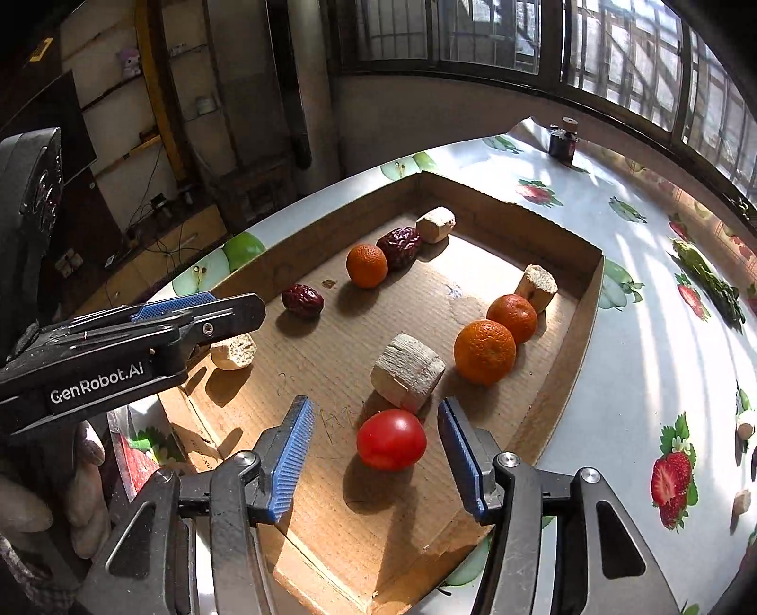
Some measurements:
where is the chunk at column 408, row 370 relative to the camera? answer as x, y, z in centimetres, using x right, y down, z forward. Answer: (1.6, 2.1, 13.6)
